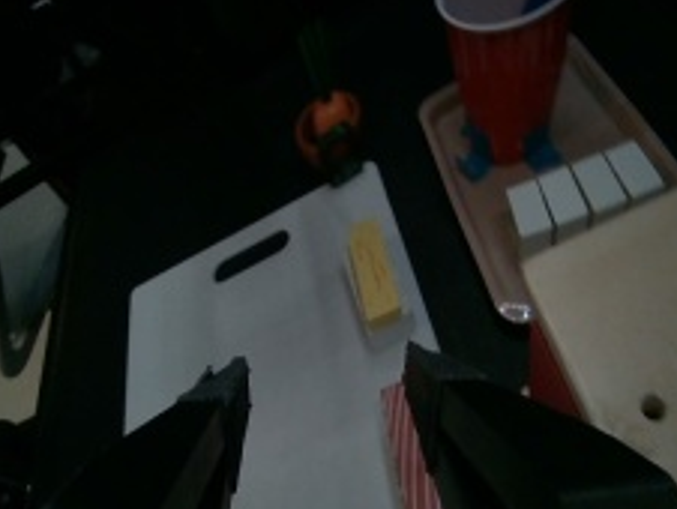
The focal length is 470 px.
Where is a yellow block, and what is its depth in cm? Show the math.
Pixel: (369, 261)
Edges: (360, 222), (386, 324)
Apparent span = √((386 - 360)² + (324 - 222)²) = 105 px
True span ≈ 7.4 cm
Depth = focal length × true span / apparent span = 470 × 7.4 / 105 = 33.1 cm
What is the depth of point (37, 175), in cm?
70.4
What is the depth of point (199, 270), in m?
0.475
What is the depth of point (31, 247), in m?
1.022
